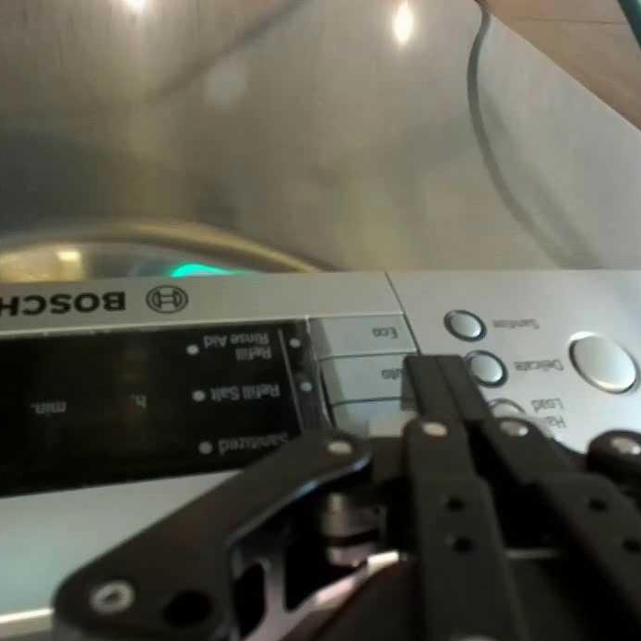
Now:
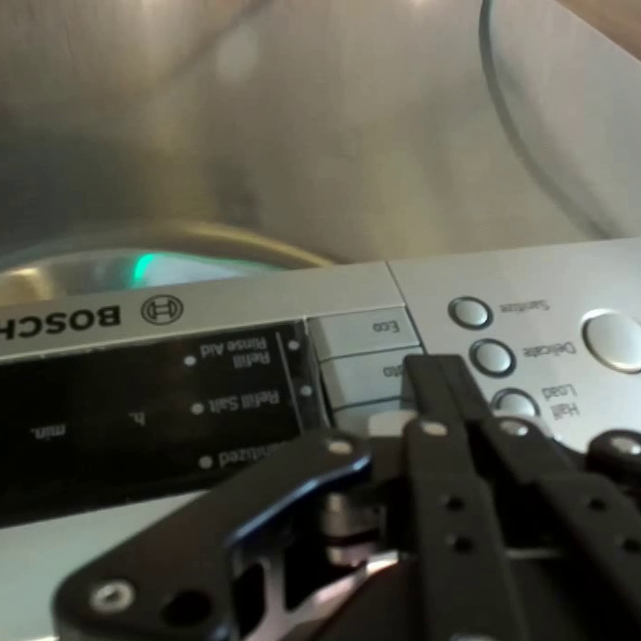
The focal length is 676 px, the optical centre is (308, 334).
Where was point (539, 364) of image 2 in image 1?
[529, 378]
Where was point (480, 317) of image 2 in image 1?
[474, 330]
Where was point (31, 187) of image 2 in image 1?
[32, 178]
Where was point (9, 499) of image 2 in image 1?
[6, 471]
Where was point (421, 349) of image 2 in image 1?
[419, 354]
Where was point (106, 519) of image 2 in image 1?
[104, 495]
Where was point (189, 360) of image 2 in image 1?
[192, 349]
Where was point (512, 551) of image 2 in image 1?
on the gripper
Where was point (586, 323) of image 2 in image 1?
[572, 343]
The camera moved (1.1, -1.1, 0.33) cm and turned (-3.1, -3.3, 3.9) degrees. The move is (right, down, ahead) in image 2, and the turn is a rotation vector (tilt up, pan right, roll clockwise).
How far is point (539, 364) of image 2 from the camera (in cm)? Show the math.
Same point in image 1: (529, 378)
Lens distortion: small
Without the rotation = (529, 378) rotated by (3.1, 3.3, -3.9) degrees = (574, 325)
Disparity in y = 325 - 364 = -39 px
Pixels from centre = 325 - 334 = -9 px
Depth = (focal length · move down - pixels from centre · move ahead) / disparity = (676 · (-1.1) - (-9) · 0.33) / (-39) = (-743.6 - (-2.97)) / (-39) = -740.63 / (-39) = 19.0 cm
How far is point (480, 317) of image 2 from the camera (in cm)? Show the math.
Same point in image 1: (474, 330)
Lens distortion: small
Without the rotation = (474, 330) rotated by (3.1, 3.3, -3.9) degrees = (514, 280)
Disparity in y = 280 - 317 = -37 px
Pixels from centre = 280 - 334 = -54 px
Depth = (focal length · move down - pixels from centre · move ahead) / disparity = (676 · (-1.1) - (-54) · 0.33) / (-37) = (-743.6 - (-17.82)) / (-37) = -725.78 / (-37) = 19.6 cm
